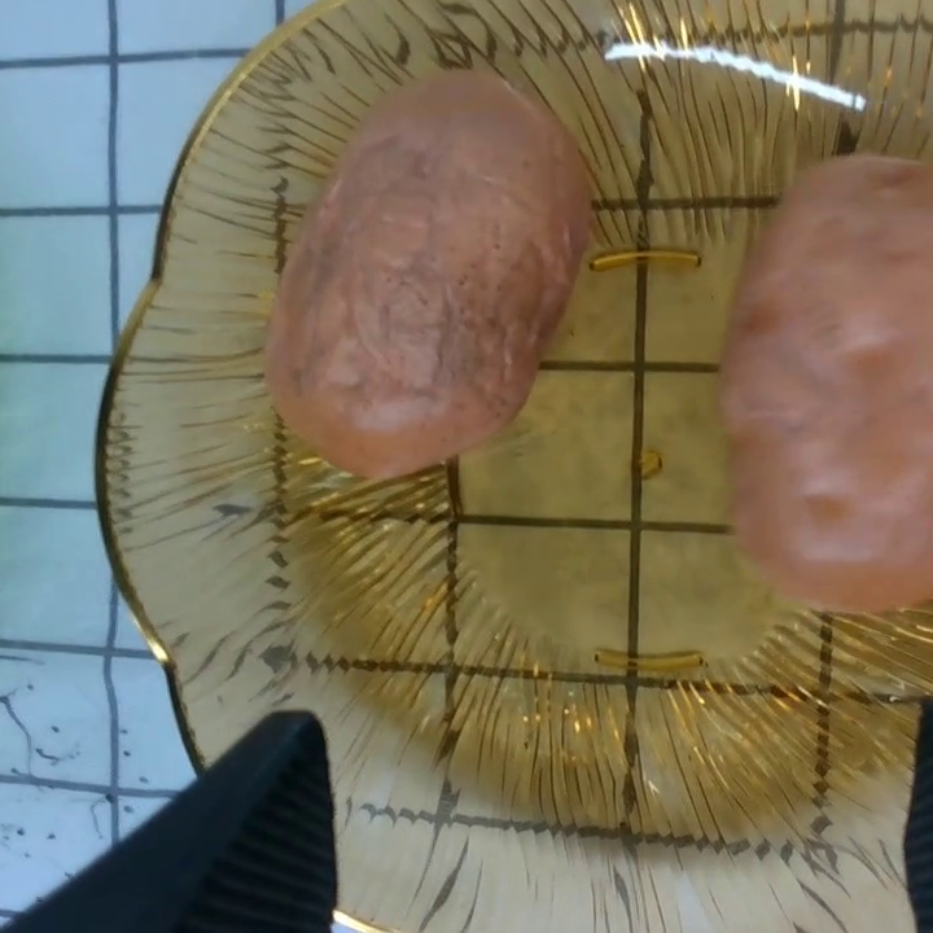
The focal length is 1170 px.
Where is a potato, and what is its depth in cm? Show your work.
Position in the image: (433, 263)
Opposite edges: (346, 469), (510, 86)
Apparent span = sqrt((510 - 346)**2 + (469 - 86)**2) = 417 px
Physical span ~ 9.2 cm
Depth = focal length * physical span / apparent span = 1170 * 9.2 / 417 = 25.8 cm
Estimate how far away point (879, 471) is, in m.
0.228
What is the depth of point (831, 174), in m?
0.247
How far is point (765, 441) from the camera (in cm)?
23.7
